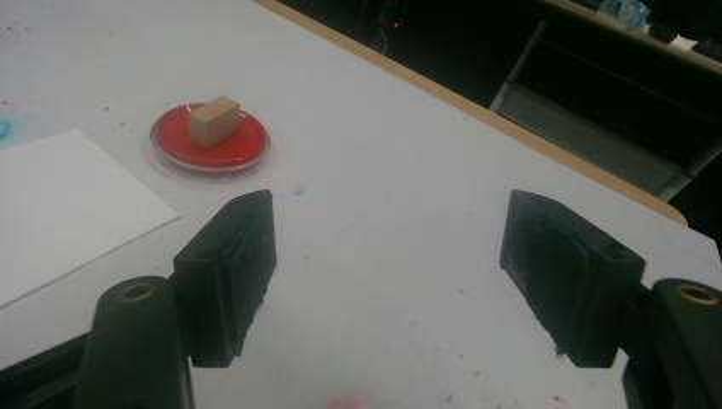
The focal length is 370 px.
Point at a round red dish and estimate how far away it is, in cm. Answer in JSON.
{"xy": [234, 155], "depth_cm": 25.2}
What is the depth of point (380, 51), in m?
1.914
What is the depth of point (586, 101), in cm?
142.0
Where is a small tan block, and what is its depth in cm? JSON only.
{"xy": [213, 116], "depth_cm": 23.9}
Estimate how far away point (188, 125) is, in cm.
26.6
